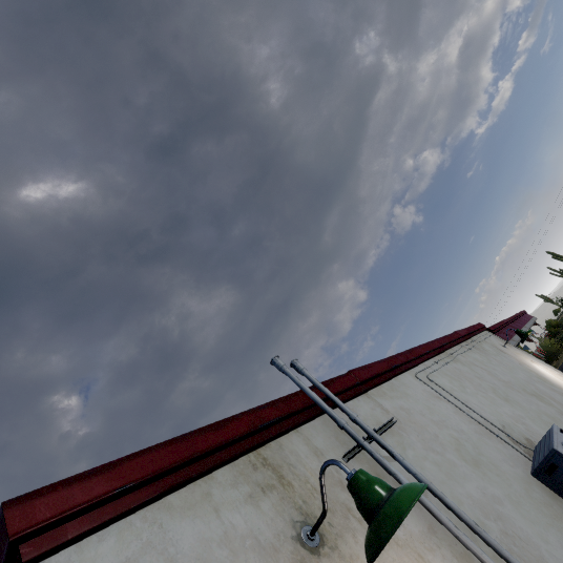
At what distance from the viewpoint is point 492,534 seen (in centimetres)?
252

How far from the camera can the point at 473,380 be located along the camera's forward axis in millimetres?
5394

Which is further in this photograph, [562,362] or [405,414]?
[562,362]

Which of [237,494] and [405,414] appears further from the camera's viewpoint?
[405,414]

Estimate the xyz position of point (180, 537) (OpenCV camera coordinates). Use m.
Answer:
(-0.49, 1.25, 1.66)

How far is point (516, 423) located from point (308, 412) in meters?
3.48

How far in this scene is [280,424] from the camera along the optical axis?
258 centimetres

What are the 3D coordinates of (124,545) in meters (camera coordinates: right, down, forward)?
(-0.71, 1.19, 1.54)

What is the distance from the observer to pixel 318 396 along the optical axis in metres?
3.07

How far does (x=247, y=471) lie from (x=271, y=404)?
0.60 metres

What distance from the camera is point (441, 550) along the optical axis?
220 cm

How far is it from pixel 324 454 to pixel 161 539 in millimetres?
1303

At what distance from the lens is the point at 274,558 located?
1.75m

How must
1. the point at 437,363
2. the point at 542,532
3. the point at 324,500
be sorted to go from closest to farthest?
the point at 324,500 → the point at 542,532 → the point at 437,363

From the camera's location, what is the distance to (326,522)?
2.05 meters

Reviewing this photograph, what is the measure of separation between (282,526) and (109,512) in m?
0.92

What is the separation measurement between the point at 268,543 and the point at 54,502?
106 cm

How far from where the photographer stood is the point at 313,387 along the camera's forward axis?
3.18 m

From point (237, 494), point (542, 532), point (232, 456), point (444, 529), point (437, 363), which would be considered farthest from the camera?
point (437, 363)

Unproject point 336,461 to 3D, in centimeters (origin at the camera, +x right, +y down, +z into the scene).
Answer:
(30, 97, 183)

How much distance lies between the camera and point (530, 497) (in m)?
3.15

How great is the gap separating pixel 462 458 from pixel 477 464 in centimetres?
16

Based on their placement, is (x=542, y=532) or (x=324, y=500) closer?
(x=324, y=500)
